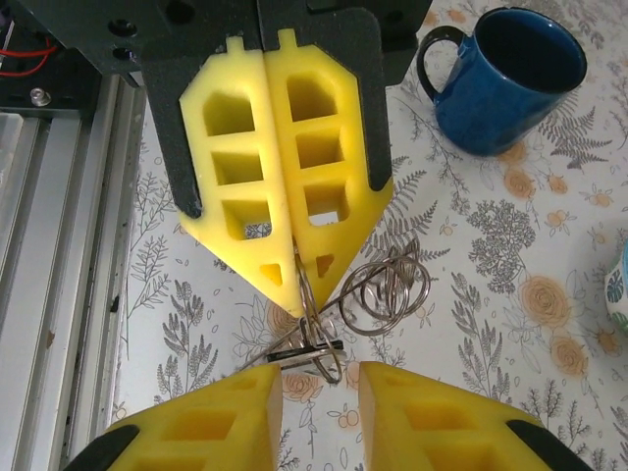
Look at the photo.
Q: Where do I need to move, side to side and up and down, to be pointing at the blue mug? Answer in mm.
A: right 177, up 68
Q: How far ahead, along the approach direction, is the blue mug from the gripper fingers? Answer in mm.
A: 288
